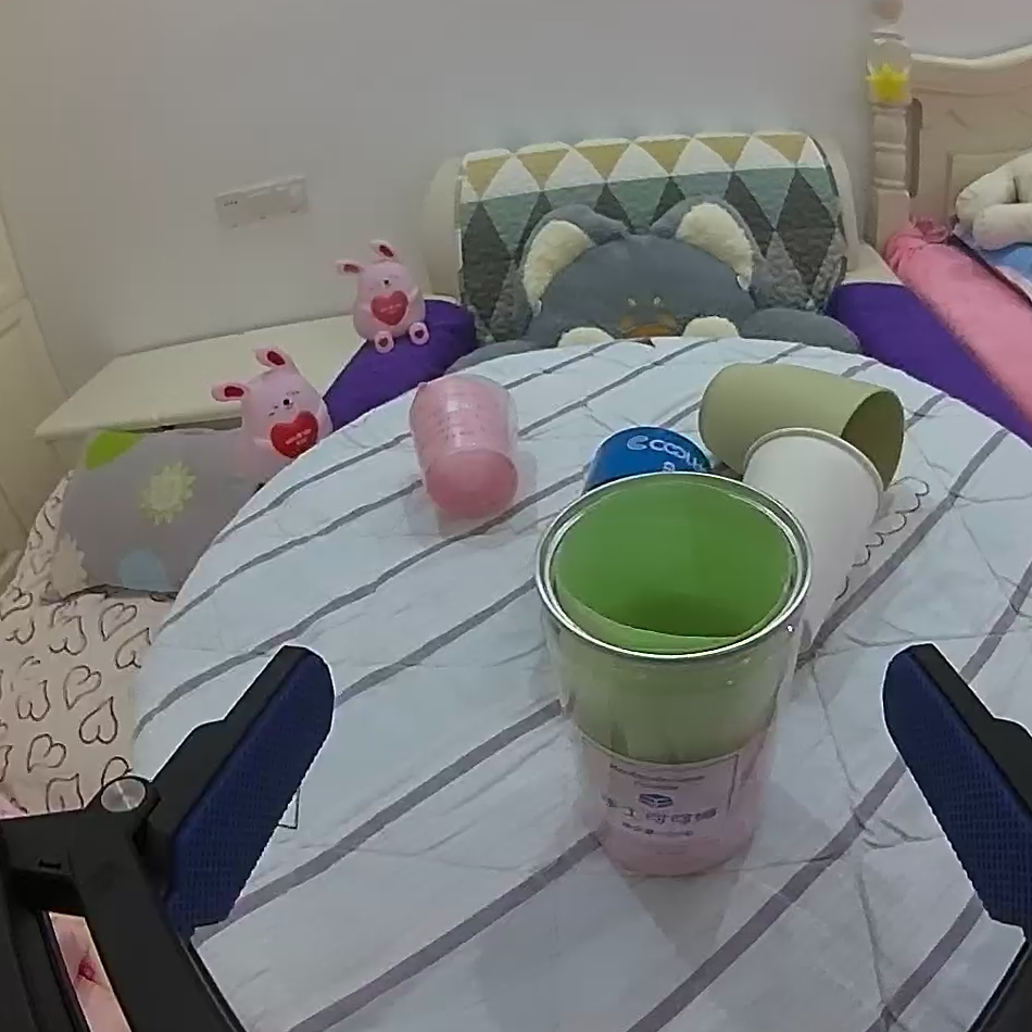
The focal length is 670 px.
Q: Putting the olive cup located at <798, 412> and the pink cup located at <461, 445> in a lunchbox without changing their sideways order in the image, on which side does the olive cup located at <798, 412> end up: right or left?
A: right
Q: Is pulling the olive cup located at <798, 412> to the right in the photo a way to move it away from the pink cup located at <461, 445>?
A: yes
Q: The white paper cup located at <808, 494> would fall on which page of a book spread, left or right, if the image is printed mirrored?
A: left
